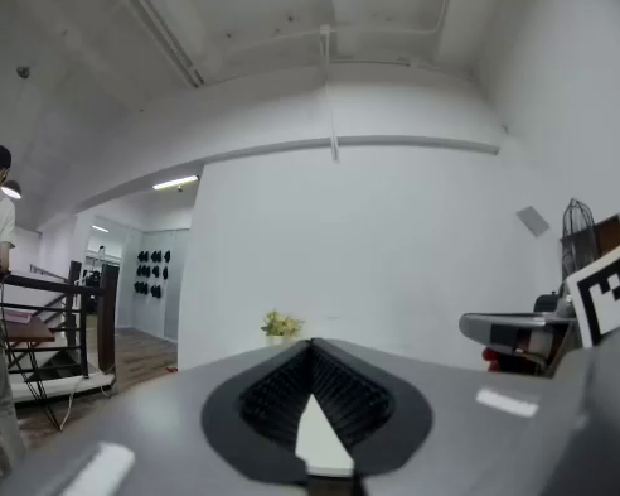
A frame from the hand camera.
In the depth comparison of the spot at pixel (289, 114) and the spot at pixel (319, 216), the closer one is the spot at pixel (319, 216).
The Euclidean distance from the spot at pixel (319, 216) to the spot at pixel (461, 348) measures one hundred seven centimetres.
Of the spot at pixel (461, 348) and the spot at pixel (168, 135), the shallower in depth is the spot at pixel (461, 348).
Weighing the spot at pixel (204, 165) against the spot at pixel (266, 345) for camera distance, the nearer is the spot at pixel (266, 345).
The distance from the camera to the spot at pixel (449, 120) is one hundred five centimetres.
From the spot at pixel (266, 345) to the spot at pixel (204, 165) it is one hundred thirty-six centimetres.
